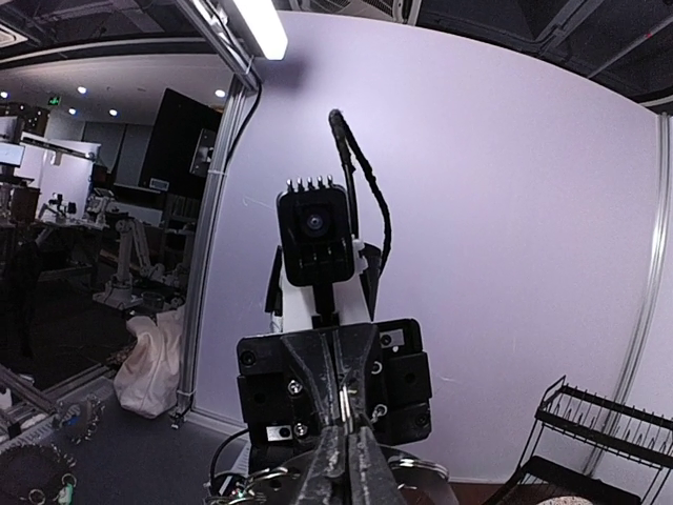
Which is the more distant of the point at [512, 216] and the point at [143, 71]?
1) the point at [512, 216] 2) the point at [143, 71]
2)
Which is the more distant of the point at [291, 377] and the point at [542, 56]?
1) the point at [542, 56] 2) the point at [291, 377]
1)
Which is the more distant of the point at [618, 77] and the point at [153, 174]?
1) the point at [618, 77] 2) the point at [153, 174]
1)
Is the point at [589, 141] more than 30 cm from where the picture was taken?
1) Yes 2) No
1)
